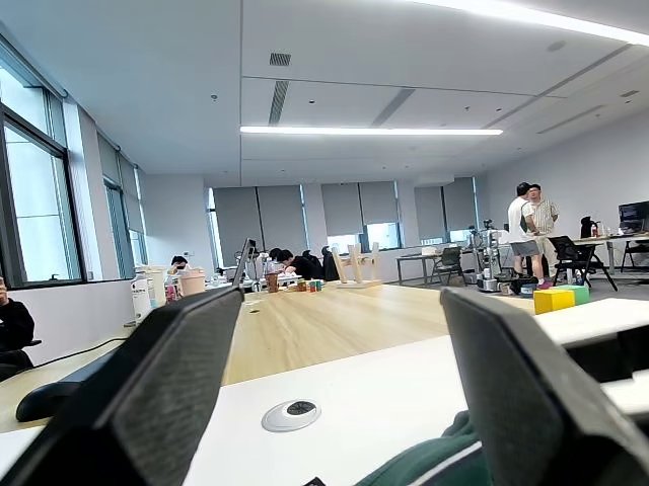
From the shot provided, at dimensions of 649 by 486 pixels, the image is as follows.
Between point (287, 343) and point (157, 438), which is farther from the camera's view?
point (287, 343)

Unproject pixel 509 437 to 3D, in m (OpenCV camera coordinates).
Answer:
(0.037, 0.037, 0.065)

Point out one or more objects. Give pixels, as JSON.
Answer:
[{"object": "ceiling light strip", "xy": [370, 131]}, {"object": "long wooden table", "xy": [334, 325]}]

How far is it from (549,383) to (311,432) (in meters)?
0.227

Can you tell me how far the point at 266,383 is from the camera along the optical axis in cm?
34.5

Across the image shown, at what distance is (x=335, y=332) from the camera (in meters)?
0.581

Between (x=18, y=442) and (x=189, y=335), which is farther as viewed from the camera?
(x=18, y=442)

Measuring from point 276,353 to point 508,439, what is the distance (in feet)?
1.526

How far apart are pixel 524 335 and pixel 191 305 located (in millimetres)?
73

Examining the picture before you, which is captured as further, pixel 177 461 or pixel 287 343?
pixel 287 343

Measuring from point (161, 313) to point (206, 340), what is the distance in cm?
1.2

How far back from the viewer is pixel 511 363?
0.064m

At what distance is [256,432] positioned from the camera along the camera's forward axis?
0.252 meters

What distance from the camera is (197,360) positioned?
0.227 ft

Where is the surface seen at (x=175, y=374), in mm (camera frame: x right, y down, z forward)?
(-32, 23, 62)

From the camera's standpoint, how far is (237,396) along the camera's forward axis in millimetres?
320

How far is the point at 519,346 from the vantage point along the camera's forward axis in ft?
0.205

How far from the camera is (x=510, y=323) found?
0.222 feet
